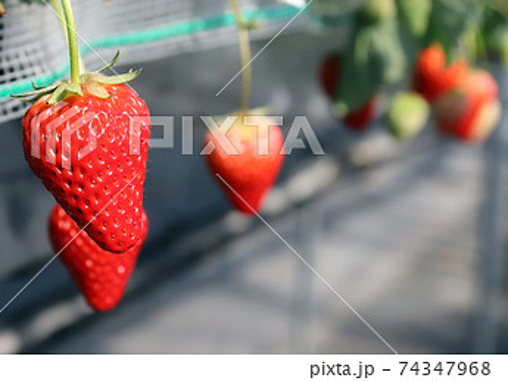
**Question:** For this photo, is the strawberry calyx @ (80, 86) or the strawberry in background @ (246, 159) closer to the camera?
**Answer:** strawberry calyx

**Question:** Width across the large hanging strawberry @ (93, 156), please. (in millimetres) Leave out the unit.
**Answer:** 36

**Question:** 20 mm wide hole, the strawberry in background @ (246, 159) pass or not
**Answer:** No

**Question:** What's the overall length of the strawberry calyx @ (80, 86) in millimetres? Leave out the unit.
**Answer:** 40

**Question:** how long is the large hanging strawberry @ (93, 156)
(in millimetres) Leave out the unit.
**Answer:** 53

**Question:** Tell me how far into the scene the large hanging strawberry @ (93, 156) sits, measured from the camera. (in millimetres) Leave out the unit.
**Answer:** 374

